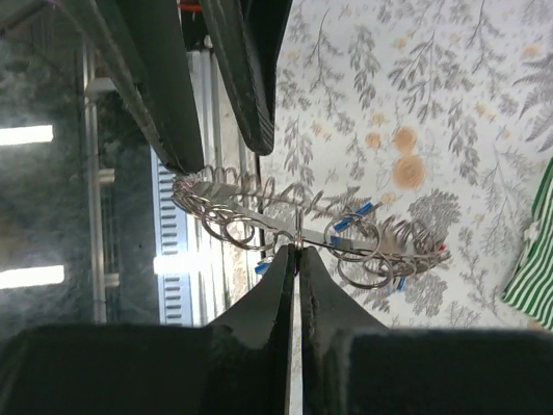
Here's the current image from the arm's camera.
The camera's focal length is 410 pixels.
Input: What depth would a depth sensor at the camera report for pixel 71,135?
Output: 20.7 inches
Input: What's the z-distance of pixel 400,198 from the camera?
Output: 19.2 inches
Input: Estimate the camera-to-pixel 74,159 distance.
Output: 20.7 inches
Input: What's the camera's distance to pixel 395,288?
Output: 19.0 inches
